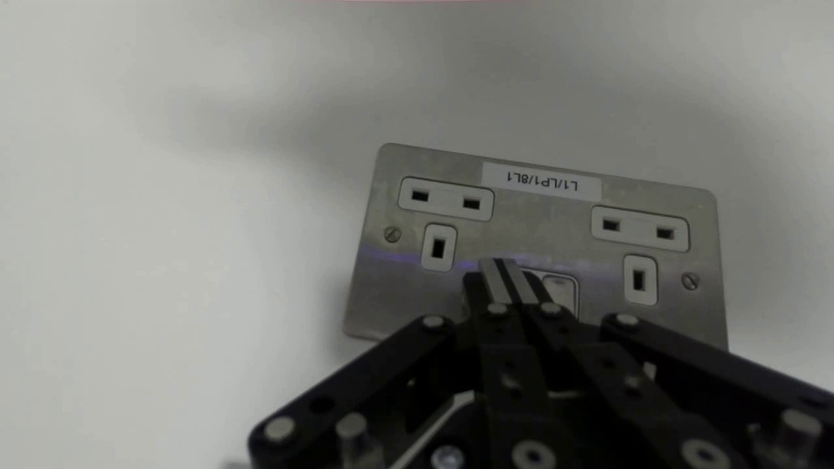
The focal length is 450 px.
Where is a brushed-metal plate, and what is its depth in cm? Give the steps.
Location: (540, 225)
Edges: (359, 241), (721, 252)
Apparent span = √((721 − 359)² + (252 − 241)²) = 362 px
Real span ≈ 14.8 cm
Distance = focal length × real span / apparent span = 450 × 14.8 / 362 = 18.4 cm
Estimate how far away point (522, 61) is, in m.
0.218
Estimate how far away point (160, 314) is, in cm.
17.4
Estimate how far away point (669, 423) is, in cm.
7.6
